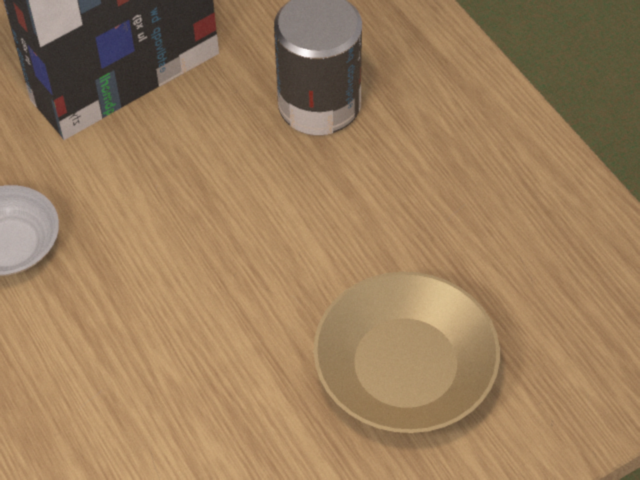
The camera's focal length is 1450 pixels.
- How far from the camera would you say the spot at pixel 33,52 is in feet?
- 4.0ft
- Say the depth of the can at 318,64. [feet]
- 3.9ft
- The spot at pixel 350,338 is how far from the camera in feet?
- 3.8ft
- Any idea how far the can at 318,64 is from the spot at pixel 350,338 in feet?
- 0.8ft
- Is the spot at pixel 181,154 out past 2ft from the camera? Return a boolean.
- true
